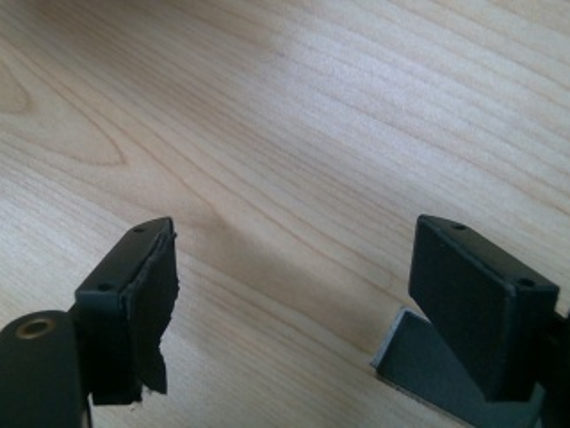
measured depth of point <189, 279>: 12.1 centimeters
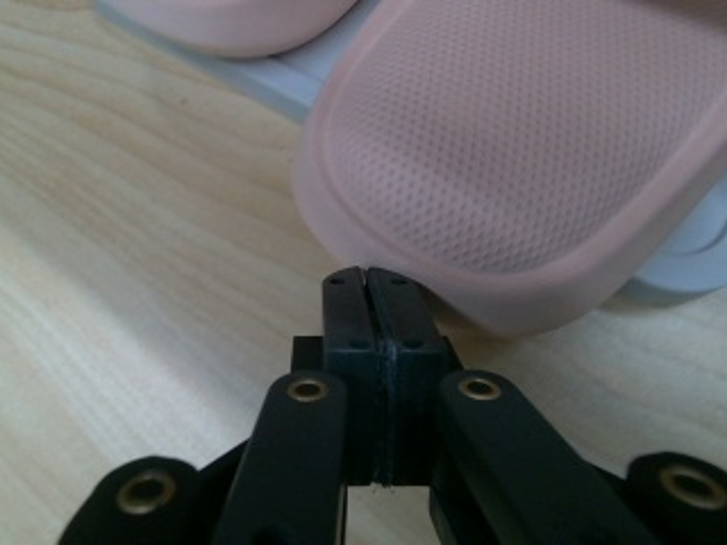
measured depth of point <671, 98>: 12.3 centimeters
